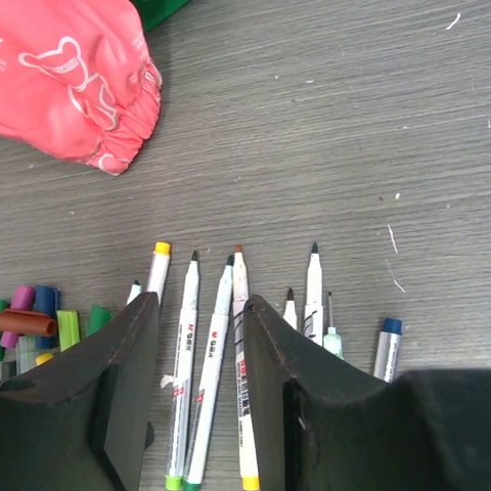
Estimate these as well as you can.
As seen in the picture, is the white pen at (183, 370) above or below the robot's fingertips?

Below.

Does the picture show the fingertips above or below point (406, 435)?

Above.

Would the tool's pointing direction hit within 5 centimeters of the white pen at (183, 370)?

No.

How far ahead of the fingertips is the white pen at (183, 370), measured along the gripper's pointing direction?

2.8 centimeters.

